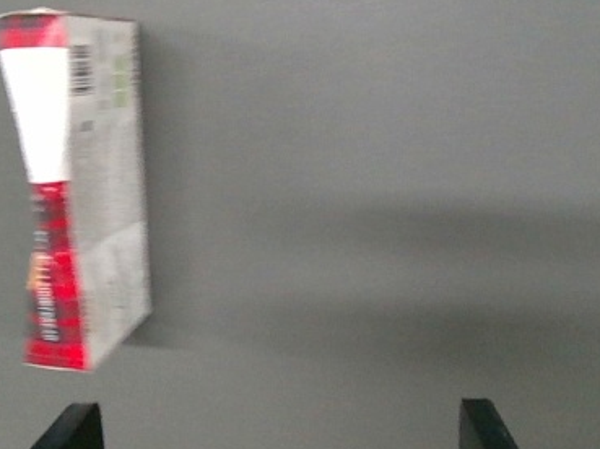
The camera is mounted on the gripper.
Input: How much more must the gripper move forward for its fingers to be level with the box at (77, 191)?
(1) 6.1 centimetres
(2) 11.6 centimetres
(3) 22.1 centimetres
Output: 3
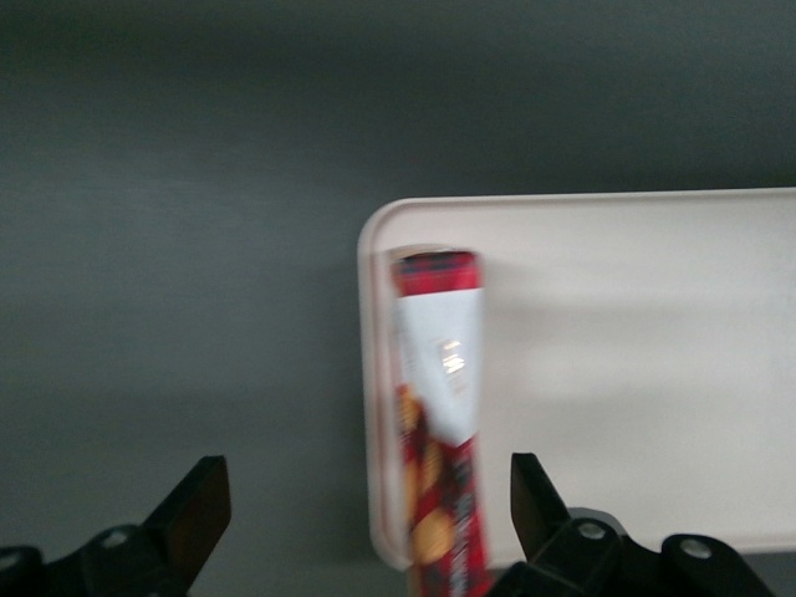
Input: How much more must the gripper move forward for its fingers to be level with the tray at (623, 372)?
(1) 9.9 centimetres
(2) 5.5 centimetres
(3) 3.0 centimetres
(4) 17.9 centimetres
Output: 4
